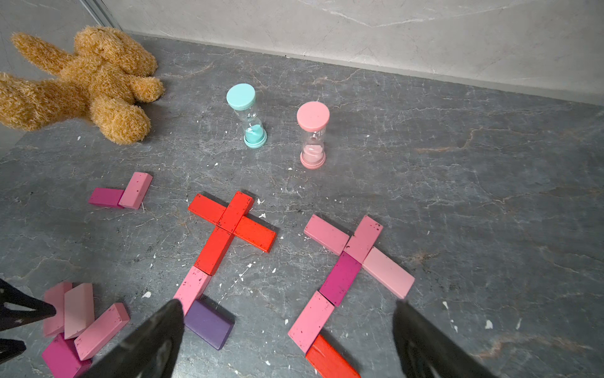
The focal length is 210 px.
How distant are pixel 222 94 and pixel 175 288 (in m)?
0.36

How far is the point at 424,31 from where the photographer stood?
39.4 cm

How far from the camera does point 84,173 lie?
1.349ft

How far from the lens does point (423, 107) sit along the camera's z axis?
0.39m

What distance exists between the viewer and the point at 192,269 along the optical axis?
0.30 m

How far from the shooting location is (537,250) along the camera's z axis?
278mm

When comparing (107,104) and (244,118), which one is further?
(107,104)

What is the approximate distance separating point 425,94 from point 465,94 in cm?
6.9

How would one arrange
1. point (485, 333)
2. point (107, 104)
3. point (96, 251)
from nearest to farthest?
point (485, 333)
point (96, 251)
point (107, 104)

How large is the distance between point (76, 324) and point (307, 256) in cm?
33.3

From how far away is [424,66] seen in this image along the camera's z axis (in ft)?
1.43

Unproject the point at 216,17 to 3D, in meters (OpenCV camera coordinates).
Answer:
(-0.182, -0.392, 0.519)

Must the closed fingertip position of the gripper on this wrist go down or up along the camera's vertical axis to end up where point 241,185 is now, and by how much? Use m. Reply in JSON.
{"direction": "up", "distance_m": 0.057}

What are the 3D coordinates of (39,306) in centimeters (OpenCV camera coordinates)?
(-31.6, 13.7, 26.6)

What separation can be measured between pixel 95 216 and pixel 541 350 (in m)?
0.65

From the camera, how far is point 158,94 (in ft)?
1.54

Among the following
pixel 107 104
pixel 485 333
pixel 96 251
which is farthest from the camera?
pixel 107 104

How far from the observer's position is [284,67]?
1.564 ft

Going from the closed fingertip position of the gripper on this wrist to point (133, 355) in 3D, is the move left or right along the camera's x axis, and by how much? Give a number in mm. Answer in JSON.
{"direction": "left", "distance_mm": 49}

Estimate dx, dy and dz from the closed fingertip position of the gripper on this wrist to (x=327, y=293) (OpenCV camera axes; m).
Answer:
(0.046, 0.074, 0.177)

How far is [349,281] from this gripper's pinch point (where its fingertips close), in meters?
0.20

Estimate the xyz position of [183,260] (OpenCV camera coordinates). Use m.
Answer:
(-0.162, 0.101, 0.321)

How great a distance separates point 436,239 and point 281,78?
404mm

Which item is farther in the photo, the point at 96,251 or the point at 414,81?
the point at 414,81

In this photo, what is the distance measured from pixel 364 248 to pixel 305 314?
0.11m

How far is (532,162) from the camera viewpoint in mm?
327
